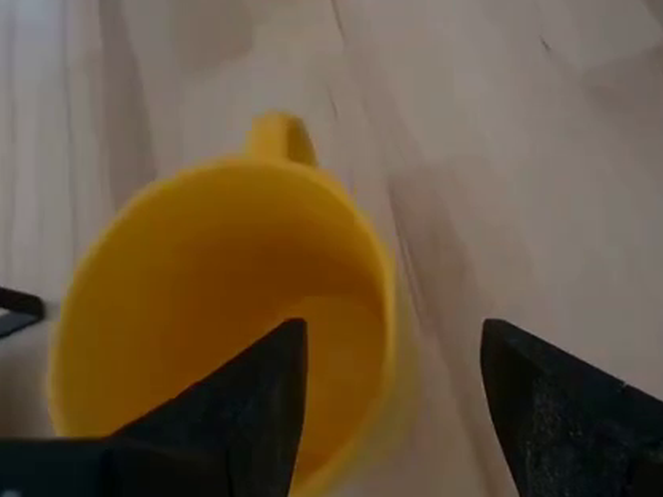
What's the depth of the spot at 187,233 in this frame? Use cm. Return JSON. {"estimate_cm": 15.3}
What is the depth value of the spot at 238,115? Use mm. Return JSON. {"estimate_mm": 268}
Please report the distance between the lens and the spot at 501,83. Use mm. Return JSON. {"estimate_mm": 231}
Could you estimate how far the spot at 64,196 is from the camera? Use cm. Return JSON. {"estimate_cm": 28.3}
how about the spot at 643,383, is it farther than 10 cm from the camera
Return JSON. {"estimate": true}
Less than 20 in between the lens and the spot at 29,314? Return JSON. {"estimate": true}
